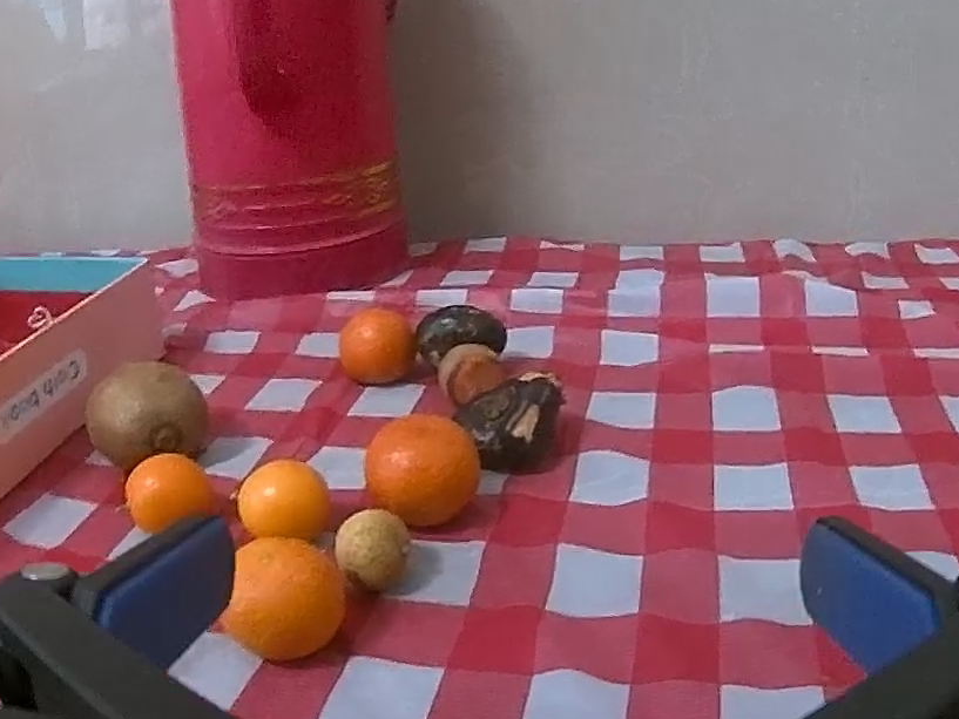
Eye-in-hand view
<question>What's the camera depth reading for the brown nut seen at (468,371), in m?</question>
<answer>0.401 meters</answer>
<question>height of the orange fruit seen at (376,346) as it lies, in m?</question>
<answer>0.029 meters</answer>
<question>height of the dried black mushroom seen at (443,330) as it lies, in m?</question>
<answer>0.033 meters</answer>
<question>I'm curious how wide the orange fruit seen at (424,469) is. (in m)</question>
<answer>0.042 meters</answer>
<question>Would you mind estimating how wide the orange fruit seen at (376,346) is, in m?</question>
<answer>0.039 meters</answer>
